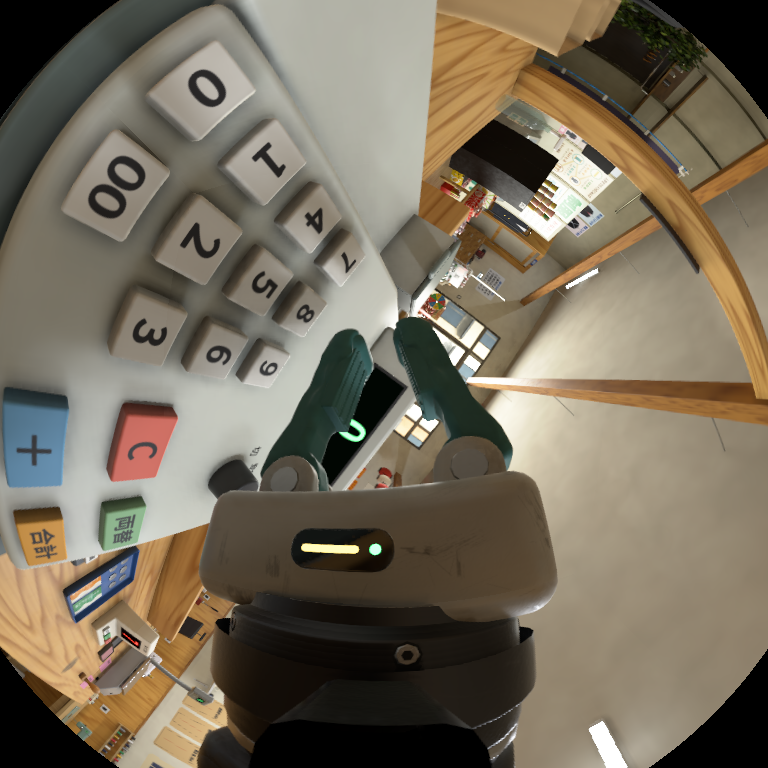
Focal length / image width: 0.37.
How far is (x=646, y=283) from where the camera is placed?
226.0 centimetres

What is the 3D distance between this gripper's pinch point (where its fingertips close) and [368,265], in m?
0.061

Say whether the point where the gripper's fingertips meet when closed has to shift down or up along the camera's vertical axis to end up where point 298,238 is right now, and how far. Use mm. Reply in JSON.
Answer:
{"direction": "up", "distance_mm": 37}

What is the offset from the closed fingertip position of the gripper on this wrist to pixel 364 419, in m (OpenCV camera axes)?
(-0.019, 0.052, 0.154)

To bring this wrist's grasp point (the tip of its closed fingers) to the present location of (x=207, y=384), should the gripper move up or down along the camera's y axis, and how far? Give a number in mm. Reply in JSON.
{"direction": "down", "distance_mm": 18}

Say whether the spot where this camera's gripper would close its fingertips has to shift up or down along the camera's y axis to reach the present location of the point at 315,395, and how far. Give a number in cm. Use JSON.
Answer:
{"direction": "down", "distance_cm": 2.1}

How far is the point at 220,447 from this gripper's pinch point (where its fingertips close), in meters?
0.110

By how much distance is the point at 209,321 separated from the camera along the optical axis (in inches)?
3.40

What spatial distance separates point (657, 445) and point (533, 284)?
5.509 metres

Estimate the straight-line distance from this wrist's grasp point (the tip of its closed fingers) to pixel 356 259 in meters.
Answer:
0.047

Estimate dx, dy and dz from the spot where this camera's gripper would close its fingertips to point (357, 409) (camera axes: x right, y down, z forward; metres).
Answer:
(-0.025, 0.042, 0.150)

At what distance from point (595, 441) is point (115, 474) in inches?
113.55

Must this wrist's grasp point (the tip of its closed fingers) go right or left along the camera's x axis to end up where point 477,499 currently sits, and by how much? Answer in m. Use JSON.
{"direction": "right", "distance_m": 0.016}

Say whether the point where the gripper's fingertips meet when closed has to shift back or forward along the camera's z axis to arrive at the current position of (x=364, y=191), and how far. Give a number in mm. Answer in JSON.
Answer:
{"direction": "forward", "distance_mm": 24}

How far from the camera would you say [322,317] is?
15.1 centimetres

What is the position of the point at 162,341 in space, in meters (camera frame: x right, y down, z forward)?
(-0.071, -0.014, 0.070)

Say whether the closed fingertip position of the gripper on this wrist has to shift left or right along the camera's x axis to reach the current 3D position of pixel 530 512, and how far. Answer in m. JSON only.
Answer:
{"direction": "right", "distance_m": 0.025}

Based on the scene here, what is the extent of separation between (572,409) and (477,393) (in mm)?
3219

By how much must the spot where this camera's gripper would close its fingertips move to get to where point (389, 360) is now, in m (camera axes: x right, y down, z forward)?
(0.006, -0.005, 0.148)

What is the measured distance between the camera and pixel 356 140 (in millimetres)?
101
